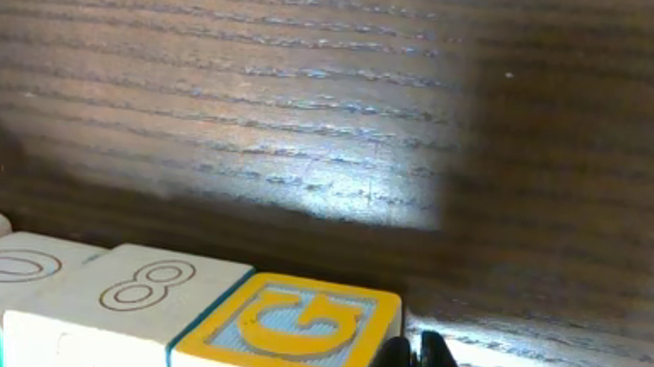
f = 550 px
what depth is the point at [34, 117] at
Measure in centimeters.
13 cm.
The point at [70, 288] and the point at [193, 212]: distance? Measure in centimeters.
3 cm
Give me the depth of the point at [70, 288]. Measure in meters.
About 0.10 m from the camera.
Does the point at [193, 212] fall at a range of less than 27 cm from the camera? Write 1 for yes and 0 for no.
1
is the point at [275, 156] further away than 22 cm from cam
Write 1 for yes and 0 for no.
0
